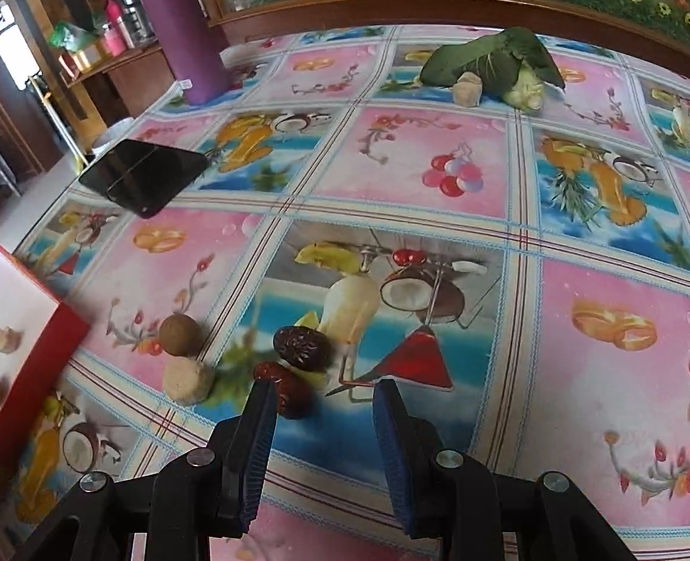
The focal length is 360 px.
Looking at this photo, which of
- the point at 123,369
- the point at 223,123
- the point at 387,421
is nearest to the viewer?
the point at 387,421

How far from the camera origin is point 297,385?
14.3 centimetres

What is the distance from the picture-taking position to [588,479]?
0.11m

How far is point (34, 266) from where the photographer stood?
257 millimetres

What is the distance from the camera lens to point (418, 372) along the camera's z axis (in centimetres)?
15.0

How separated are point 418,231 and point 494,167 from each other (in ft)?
0.27

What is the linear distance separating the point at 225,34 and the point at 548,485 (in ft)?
5.02

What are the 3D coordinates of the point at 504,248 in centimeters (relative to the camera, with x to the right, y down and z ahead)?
(8.6, -1.7, 18.2)

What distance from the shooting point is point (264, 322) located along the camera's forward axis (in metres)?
0.18

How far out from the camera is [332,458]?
0.438 ft

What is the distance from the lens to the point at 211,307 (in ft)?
0.63

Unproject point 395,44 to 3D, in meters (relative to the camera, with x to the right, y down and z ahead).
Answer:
(0.064, -0.280, 0.363)

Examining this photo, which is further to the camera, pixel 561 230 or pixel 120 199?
pixel 120 199

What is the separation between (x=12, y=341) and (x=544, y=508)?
1.054 feet

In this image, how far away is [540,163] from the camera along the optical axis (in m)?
0.22

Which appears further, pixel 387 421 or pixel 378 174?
pixel 378 174

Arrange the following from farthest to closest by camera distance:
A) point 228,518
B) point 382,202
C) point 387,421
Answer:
point 382,202
point 387,421
point 228,518

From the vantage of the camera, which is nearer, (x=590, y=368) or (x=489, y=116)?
(x=590, y=368)

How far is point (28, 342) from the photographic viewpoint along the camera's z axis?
191mm

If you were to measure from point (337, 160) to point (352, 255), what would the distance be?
0.307ft

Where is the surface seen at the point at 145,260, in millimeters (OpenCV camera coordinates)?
(-139, -15, 226)

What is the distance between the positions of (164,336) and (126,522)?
116 millimetres

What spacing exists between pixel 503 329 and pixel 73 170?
10.917ft
